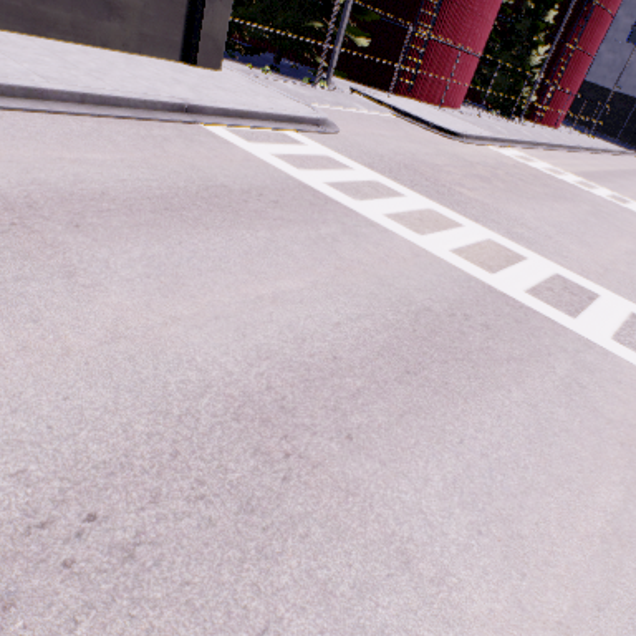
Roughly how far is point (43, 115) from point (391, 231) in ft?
18.7

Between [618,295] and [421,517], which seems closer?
[421,517]

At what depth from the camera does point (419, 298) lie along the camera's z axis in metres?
6.69

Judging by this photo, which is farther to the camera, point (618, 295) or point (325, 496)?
point (618, 295)

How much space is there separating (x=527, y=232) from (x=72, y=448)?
34.4 ft

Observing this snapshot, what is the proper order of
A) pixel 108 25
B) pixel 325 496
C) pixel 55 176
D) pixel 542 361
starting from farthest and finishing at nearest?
pixel 108 25, pixel 55 176, pixel 542 361, pixel 325 496

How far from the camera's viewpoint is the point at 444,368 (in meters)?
5.35

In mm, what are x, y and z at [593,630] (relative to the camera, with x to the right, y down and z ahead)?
(1711, 1938, 3090)

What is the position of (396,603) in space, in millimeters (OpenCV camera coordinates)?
(453, 1631, 2912)

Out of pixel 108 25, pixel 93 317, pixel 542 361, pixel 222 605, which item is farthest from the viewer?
pixel 108 25

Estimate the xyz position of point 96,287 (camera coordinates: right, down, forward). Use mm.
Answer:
(-1957, -256, 4874)

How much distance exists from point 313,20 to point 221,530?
21.5m

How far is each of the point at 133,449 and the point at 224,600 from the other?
116 cm

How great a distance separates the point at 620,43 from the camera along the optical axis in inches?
2580

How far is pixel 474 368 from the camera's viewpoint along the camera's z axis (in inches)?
218

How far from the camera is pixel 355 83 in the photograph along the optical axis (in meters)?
26.5

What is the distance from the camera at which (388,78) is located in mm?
27206

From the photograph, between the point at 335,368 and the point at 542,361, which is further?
the point at 542,361

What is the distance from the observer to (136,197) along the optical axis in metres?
6.87

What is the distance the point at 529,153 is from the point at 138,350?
2495 cm

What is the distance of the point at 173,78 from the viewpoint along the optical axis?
1281cm

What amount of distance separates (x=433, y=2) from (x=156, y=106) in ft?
67.0

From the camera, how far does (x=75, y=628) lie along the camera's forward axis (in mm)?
2405
